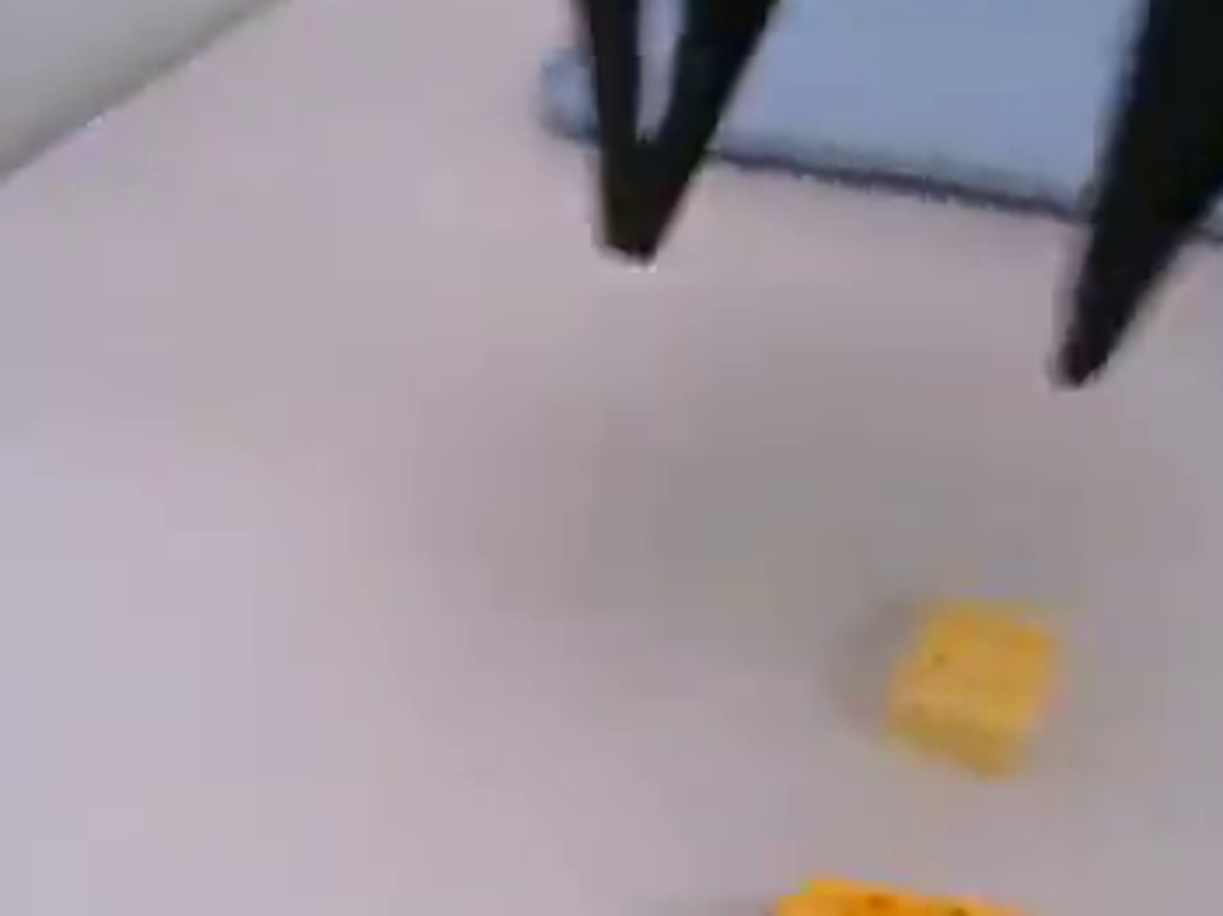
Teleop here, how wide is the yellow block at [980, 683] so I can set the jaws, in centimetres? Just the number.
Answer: 3.6
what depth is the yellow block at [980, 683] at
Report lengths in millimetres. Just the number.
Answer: 317
